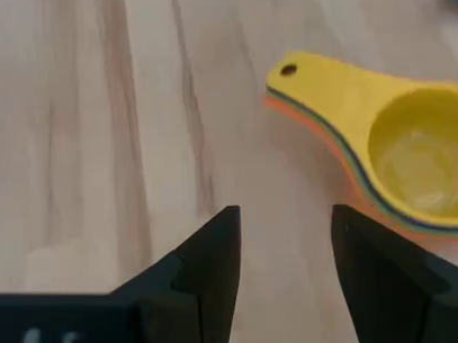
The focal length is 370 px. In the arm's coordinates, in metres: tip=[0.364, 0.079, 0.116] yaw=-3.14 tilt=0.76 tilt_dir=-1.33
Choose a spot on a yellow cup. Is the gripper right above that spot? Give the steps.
Yellow cup: at (425, 136)
Spot straight below the gripper: (309, 261)
Error right in the image ≈ 0.065 m
Error up in the image ≈ 0.057 m
Image right, in the arm's axes = (cos(yaw), sin(yaw)) = (cos(-3.14), sin(-3.14)) = (-1.000, -0.002)
Image up, in the arm's axes = (-sin(yaw), cos(yaw)) = (0.002, -1.000)
Move = error right × image right + error up × image up = 0.065 × (-1.000, -0.002) + 0.057 × (0.002, -1.000) = (-0.065, -0.057) m
Target = tip + move = (0.364, 0.079) + (-0.065, -0.057) = (0.299, 0.022) m
Distance to move = √((-0.065)² + (-0.057)²) = 0.086 m
Lined up (within 0.02 m)? 0.086 ≥ 0.02, so no
